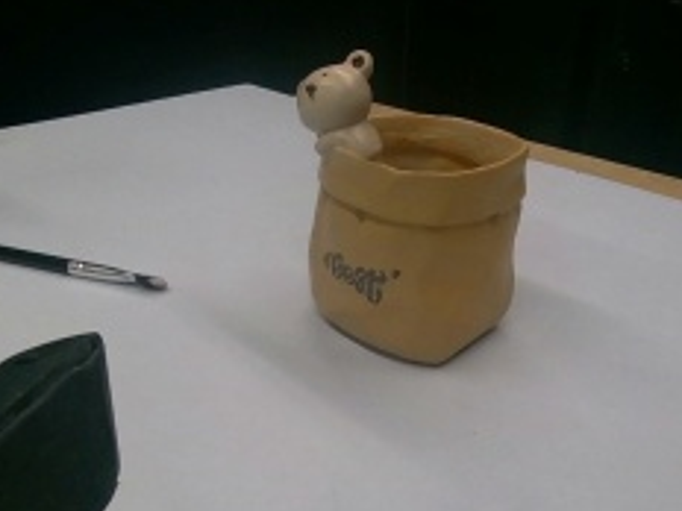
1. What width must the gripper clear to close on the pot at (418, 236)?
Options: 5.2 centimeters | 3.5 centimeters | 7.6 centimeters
7.6 centimeters
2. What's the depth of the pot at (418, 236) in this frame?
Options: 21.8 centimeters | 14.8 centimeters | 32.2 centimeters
21.8 centimeters
